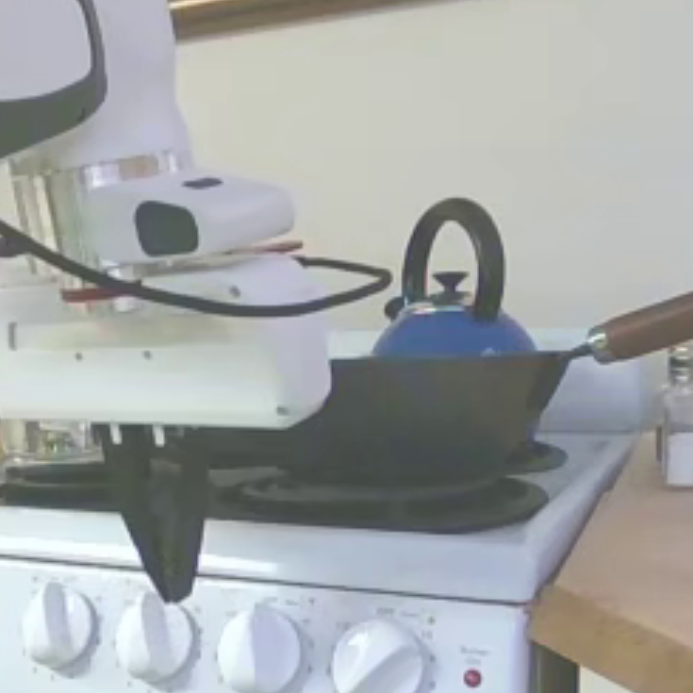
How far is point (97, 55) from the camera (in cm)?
45.8
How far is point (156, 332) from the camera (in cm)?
52.2
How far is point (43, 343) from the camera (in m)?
0.568
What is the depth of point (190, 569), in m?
0.579
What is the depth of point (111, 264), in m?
0.497
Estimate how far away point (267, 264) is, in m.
0.490
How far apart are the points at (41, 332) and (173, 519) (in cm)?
11.6
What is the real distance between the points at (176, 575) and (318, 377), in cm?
13.6
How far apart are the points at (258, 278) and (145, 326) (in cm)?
7.0
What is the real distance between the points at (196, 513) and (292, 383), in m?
0.116
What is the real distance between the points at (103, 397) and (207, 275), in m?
0.101
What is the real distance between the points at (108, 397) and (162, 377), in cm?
3.8
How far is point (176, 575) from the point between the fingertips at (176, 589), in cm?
1.9
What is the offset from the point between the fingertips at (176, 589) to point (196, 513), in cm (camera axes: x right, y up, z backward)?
1.0, 4.1, 1.3
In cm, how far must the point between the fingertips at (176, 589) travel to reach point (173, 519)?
4.9
